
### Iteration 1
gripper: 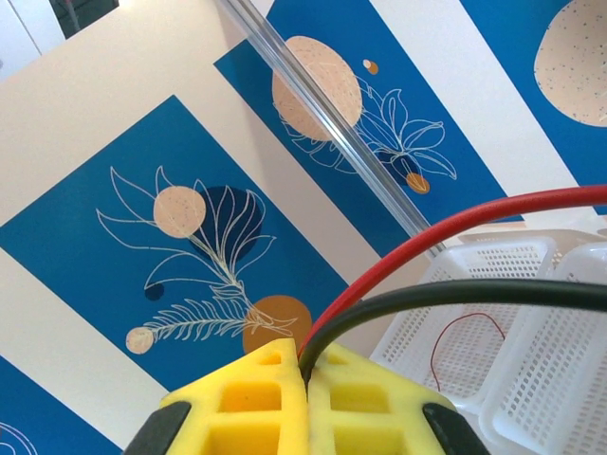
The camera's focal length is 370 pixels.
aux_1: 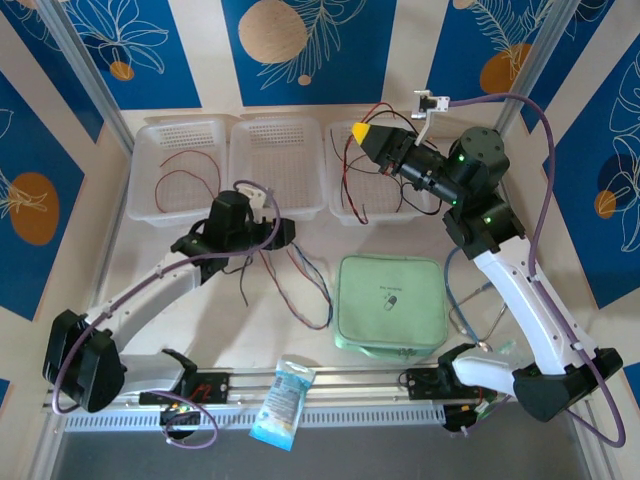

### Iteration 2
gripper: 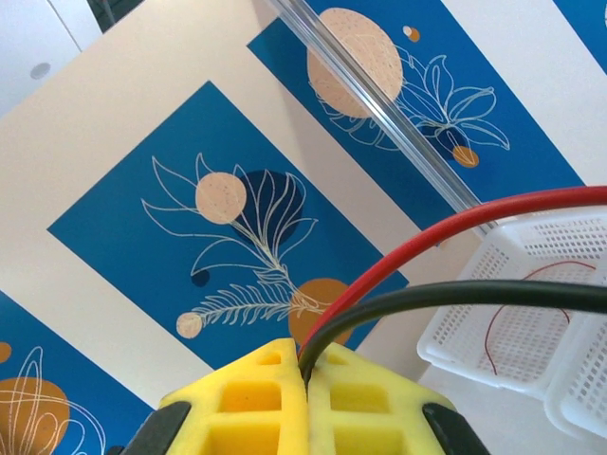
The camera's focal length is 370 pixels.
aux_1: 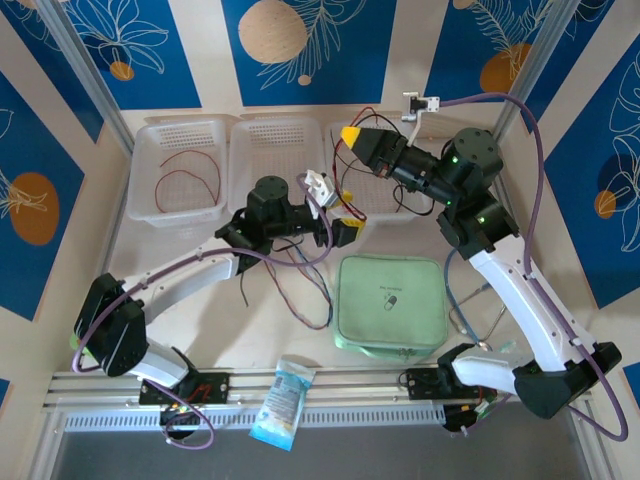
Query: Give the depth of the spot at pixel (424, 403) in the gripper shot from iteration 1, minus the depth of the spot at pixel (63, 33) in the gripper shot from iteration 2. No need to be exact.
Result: -262 cm.
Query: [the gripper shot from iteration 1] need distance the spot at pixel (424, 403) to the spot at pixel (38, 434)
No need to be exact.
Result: About 81 cm.
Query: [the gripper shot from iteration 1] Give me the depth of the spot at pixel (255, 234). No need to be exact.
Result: About 80 cm.
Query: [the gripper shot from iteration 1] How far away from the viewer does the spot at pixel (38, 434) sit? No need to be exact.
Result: About 63 cm.
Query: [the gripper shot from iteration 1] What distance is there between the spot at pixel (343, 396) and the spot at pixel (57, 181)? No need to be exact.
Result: About 75 cm.
